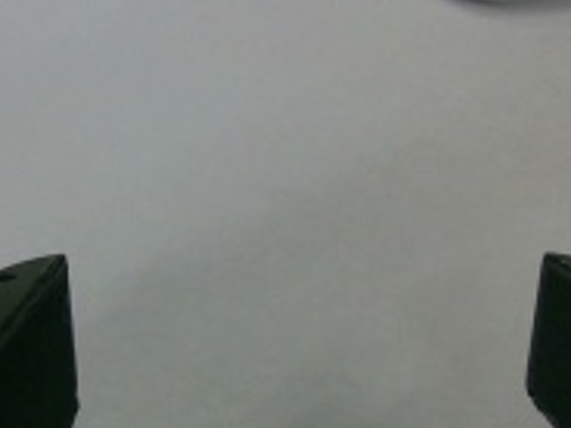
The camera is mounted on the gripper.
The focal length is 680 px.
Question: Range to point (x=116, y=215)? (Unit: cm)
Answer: 17.8cm

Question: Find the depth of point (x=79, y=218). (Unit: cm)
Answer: 17.8cm

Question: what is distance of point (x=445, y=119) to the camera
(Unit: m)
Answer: 0.187m

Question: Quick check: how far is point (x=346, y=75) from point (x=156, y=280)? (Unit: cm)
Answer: 8.3cm

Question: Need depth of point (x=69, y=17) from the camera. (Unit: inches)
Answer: 9.0in

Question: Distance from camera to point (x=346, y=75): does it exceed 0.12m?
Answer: yes

